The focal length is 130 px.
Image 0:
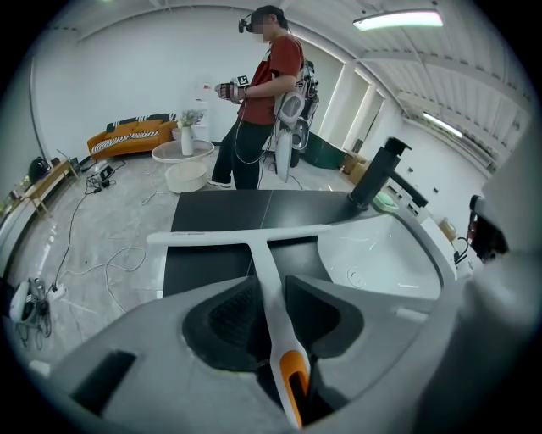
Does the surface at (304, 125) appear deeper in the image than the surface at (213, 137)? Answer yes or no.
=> no
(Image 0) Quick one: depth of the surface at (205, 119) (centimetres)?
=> 172.1 cm
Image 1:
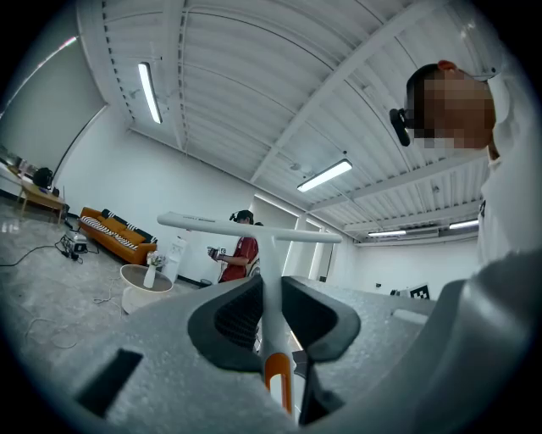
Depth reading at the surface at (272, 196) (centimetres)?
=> 366.7 cm
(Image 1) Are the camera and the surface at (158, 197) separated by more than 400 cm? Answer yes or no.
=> no
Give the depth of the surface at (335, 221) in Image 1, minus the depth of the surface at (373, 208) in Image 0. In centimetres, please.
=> 391.8 cm
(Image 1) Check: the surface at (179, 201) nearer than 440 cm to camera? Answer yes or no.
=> yes
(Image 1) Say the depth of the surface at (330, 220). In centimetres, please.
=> 415.1 cm
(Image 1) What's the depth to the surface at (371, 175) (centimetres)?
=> 191.7 cm
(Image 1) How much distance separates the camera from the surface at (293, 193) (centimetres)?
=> 351.1 cm
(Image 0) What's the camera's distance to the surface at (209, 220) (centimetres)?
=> 17.0 cm
